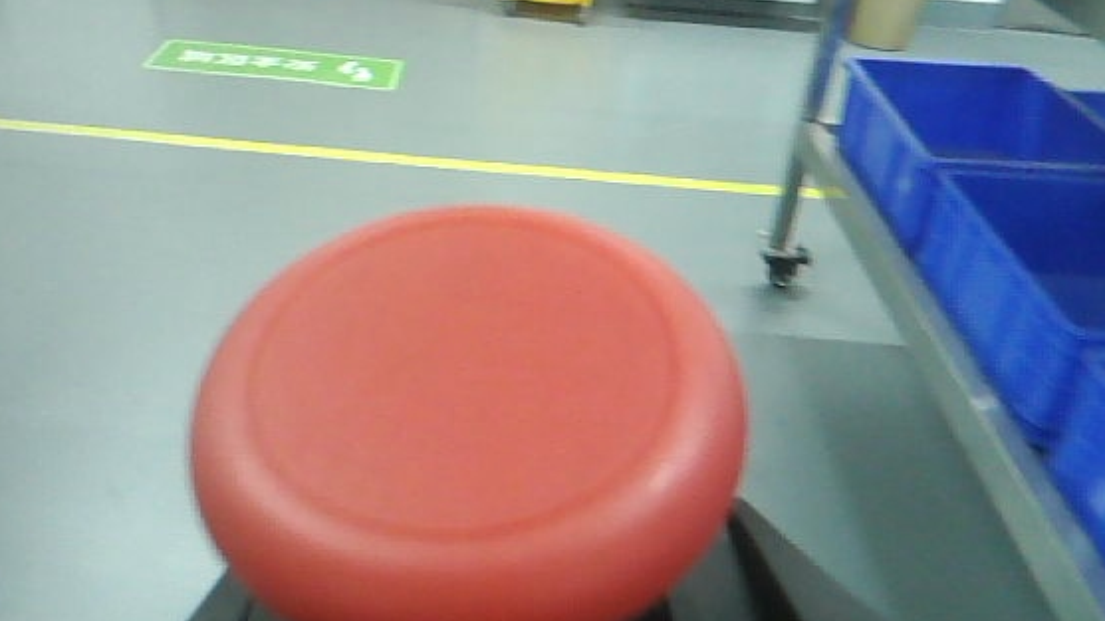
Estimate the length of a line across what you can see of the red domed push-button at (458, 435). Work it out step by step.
Physical size ≈ 4.3 cm
Edge pixels: (191, 460), (746, 410)
Apparent size = √((746 - 191)² + (460 - 410)²) = 557 px
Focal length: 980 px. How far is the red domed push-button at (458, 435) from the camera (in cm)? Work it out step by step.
Distance = focal length × physical size / apparent size = 980 × 4.3 / 557 = 7.6 cm
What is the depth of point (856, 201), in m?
1.69
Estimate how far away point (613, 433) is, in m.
0.07
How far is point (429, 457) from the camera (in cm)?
7.2
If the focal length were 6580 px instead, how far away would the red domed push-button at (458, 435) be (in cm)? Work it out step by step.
Distance = focal length × physical size / apparent size = 6580 × 4.3 / 557 = 50.8 cm
